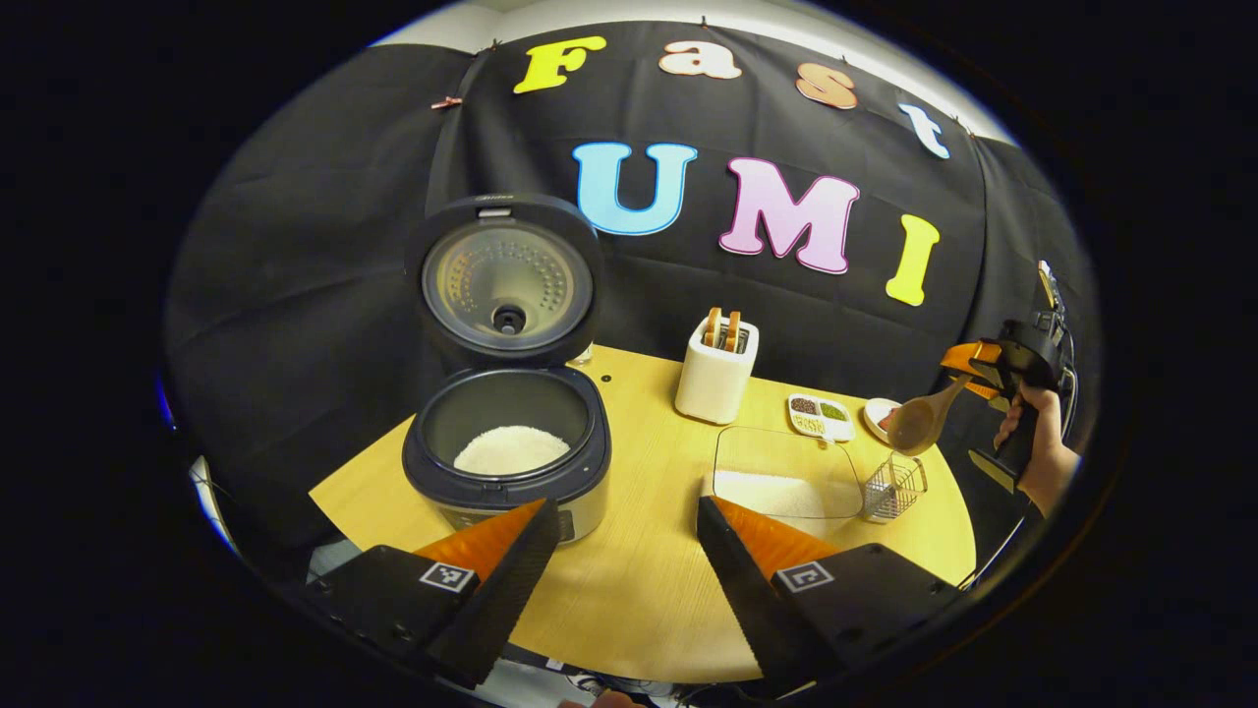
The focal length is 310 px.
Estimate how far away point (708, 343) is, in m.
0.544
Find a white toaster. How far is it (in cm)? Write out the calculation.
Location: (717, 368)
Opposite edges: (684, 359), (749, 377)
Size in pixels = √((749 − 684)² + (377 − 359)²) = 67 px
Real size ≈ 11.9 cm
Distance from the camera = focal length × real size ÷ size in pixels = 310 × 11.9 ÷ 67 = 55.1 cm
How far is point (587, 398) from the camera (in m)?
0.363
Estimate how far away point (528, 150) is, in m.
0.706
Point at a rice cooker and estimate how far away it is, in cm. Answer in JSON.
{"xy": [506, 461], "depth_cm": 36.5}
